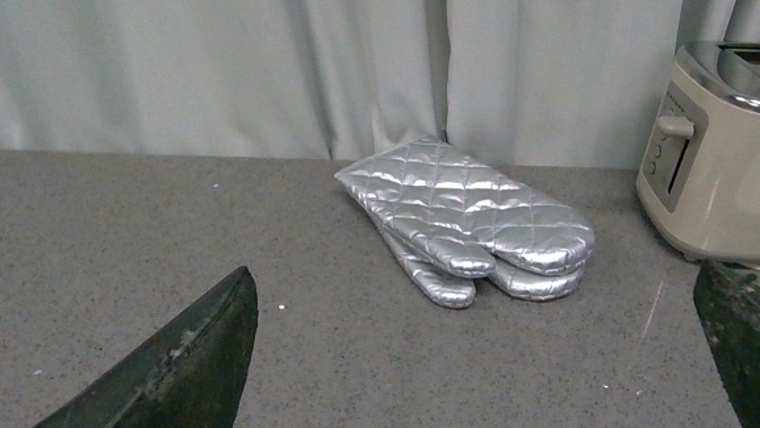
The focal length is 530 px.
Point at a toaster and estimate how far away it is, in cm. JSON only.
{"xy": [740, 171], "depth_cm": 46.8}
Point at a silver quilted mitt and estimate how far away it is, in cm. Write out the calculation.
Pixel: (449, 214)
Edge pixels: (340, 170), (571, 290)
Span in the image = √((571 − 340)² + (290 − 170)²) = 260 px
Real span ≈ 28.2 cm
Distance = focal length × real span / span in the image = 530 × 28.2 / 260 = 57.5 cm
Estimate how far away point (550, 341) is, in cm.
45.0
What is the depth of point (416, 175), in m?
0.601
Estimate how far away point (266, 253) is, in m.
0.534
